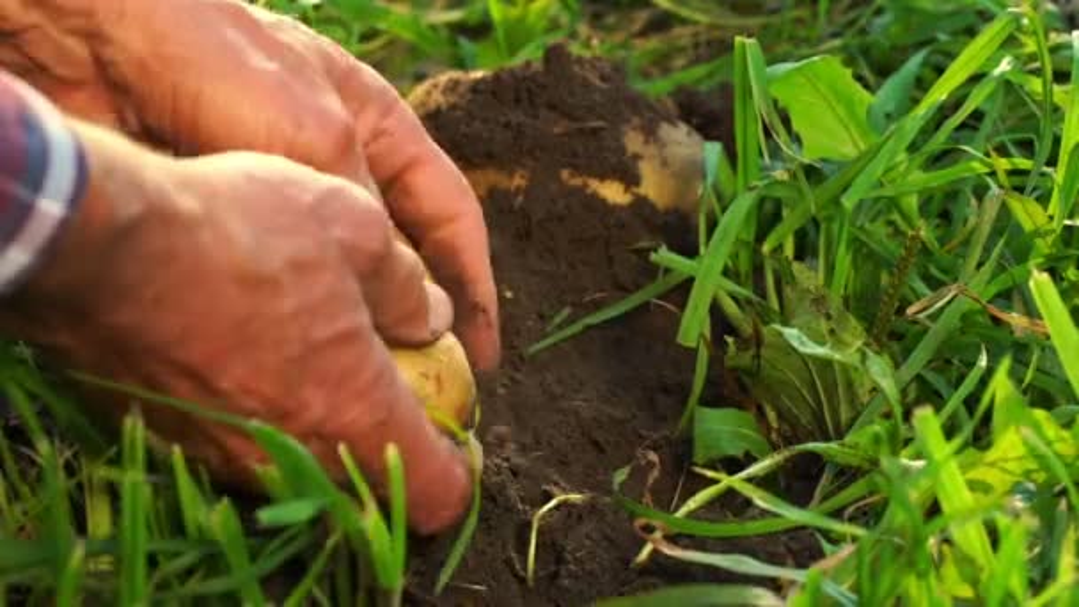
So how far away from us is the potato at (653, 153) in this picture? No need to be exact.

approximately 806 millimetres

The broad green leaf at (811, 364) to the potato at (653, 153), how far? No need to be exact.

approximately 140 millimetres

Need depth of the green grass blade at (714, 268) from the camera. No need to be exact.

approximately 708 millimetres

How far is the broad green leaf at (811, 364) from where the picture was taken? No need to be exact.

approximately 692 millimetres

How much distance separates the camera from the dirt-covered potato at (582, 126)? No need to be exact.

approximately 807 millimetres

